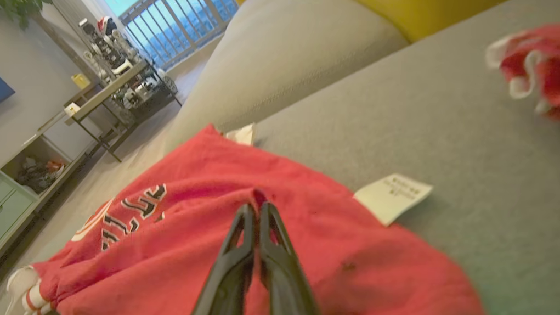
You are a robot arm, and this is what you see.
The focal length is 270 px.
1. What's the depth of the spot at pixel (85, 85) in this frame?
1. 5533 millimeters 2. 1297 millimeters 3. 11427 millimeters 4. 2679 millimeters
4. 2679 millimeters
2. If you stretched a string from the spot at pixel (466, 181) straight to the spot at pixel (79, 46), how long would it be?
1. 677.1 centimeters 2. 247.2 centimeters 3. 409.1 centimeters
3. 409.1 centimeters
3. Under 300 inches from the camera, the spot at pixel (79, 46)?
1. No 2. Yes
2. Yes
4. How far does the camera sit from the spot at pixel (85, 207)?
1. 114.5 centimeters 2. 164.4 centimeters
2. 164.4 centimeters
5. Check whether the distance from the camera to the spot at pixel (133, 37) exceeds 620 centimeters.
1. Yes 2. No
2. No
